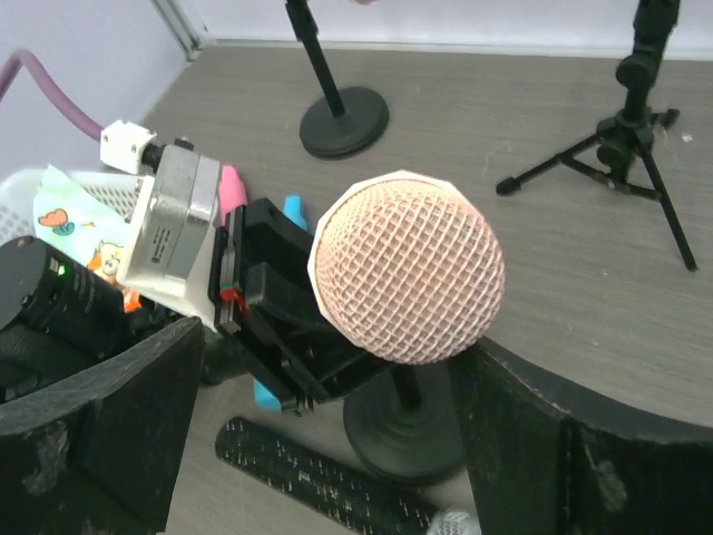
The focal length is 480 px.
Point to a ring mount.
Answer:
[633,134]

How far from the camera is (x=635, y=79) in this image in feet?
1.046

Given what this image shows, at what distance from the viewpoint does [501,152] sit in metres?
0.504

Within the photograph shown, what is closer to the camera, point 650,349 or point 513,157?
point 650,349

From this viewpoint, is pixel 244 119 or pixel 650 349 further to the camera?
pixel 244 119

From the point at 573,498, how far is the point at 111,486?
8.0cm

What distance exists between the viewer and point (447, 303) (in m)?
0.101

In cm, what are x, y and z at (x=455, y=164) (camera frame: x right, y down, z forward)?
(10.3, -10.8, 51.4)

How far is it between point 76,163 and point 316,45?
0.474 m

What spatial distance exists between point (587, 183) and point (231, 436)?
0.388 metres

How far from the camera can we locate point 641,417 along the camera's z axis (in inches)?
3.06

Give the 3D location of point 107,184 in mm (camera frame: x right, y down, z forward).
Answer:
(-269, -90, 506)

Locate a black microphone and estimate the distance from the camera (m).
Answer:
(310, 474), 0.353 m

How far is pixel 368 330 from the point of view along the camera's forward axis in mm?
101

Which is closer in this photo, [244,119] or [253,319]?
[253,319]

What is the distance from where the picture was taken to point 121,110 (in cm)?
78.9

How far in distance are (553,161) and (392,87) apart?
0.259 m

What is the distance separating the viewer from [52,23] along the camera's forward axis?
0.666 m

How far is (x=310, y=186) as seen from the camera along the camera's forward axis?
55.8 cm
